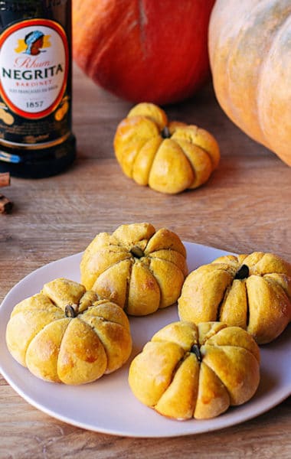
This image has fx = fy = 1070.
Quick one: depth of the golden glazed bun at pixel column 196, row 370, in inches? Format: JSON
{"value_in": 26.4}

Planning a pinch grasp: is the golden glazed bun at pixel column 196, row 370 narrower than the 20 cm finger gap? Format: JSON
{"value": true}

